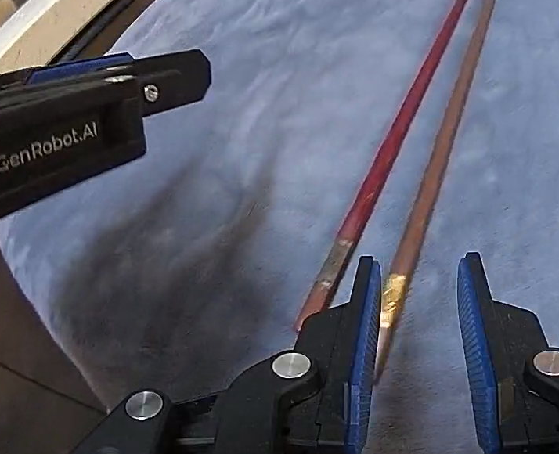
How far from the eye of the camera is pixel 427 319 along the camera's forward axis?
6.28 inches

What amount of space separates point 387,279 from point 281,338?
1.81 inches

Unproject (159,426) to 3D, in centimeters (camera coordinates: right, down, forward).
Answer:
(-2.2, 3.3, 7.5)

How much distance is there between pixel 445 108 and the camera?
20.3 cm

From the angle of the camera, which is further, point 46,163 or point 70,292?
point 70,292

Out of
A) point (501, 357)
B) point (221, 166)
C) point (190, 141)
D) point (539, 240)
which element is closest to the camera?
point (501, 357)

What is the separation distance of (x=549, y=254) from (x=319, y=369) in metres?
0.109

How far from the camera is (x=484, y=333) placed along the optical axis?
0.087 meters

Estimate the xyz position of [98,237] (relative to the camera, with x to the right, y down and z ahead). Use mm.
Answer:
(-102, 9, 259)

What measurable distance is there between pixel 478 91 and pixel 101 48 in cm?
37.8

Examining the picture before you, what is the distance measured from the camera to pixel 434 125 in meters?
0.201

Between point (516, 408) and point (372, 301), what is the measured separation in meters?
0.041

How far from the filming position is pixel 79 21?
0.410m

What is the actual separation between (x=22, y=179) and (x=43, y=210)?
0.238m

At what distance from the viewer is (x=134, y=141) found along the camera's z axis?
109mm

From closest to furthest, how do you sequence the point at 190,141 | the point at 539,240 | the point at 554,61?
the point at 539,240, the point at 554,61, the point at 190,141

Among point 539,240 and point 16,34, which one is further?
point 16,34

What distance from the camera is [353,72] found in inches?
9.49

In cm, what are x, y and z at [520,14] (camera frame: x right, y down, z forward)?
(12.4, -11.2, 21.5)

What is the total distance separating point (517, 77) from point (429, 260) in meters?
0.100

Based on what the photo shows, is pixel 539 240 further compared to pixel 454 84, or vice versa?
pixel 454 84

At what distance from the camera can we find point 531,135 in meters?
0.177

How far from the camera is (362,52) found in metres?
0.247
